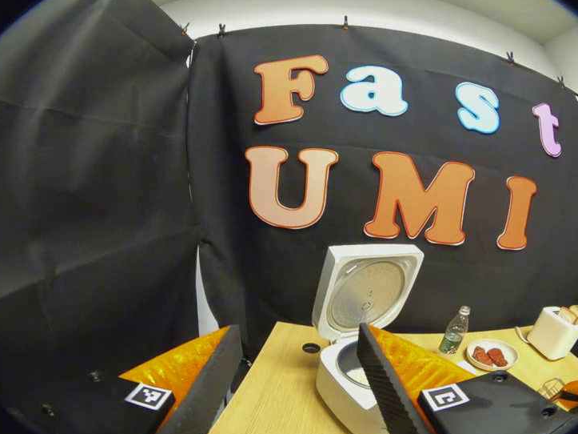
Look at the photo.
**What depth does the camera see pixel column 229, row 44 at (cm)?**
Approximately 87.8 cm.

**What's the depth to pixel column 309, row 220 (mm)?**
Approximately 872 mm.

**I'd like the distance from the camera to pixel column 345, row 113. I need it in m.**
Approximately 0.800 m.

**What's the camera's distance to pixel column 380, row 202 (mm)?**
Approximately 795 mm.

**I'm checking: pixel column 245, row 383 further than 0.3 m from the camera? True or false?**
True.

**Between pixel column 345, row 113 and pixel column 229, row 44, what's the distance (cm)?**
Approximately 67.2 cm.

